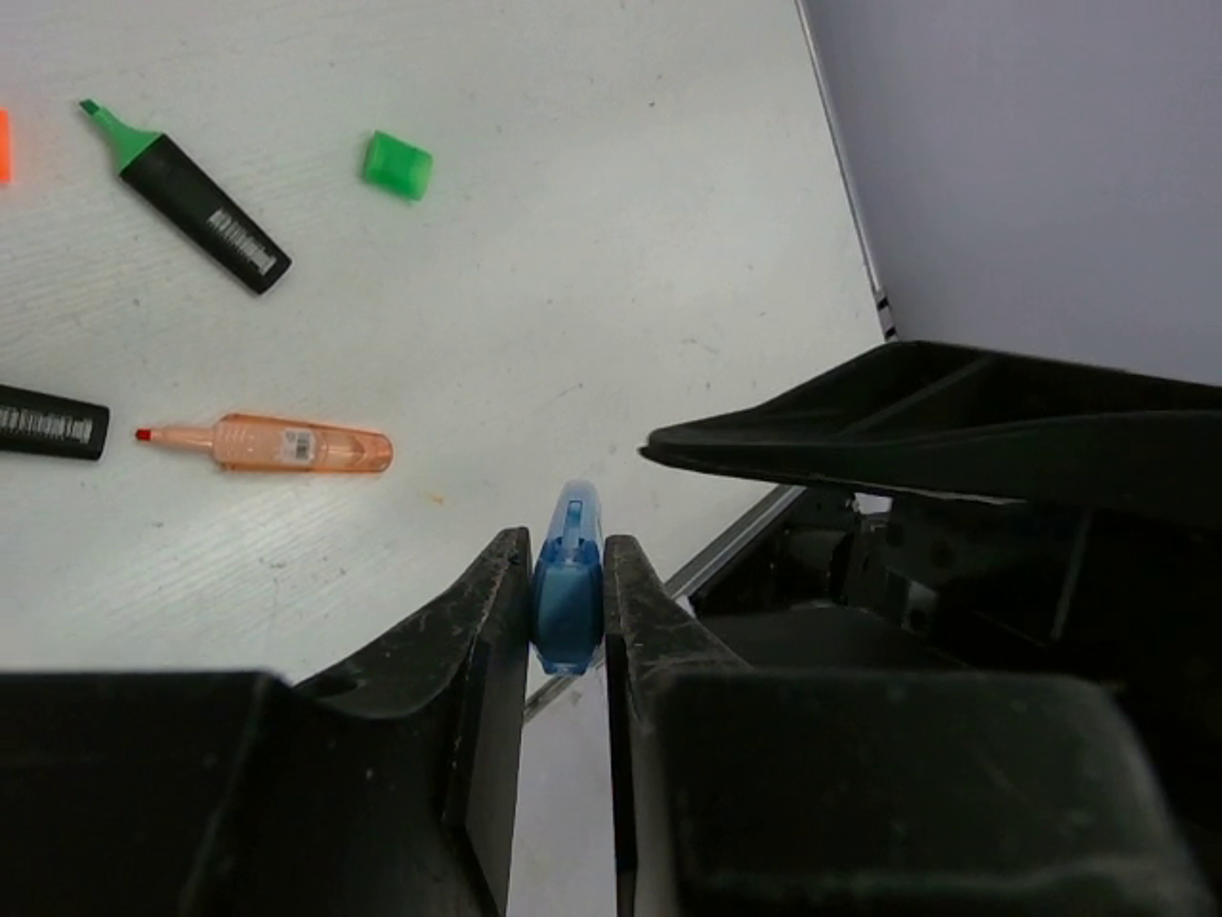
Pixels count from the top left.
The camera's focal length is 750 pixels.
The width of the green square is three centimetres.
Of the two, the green-capped marker at 149,161 and the green square, the one nearest the camera is the green-capped marker.
The distance of the green square at 396,167 from the green-capped marker at 149,161 is about eleven centimetres.
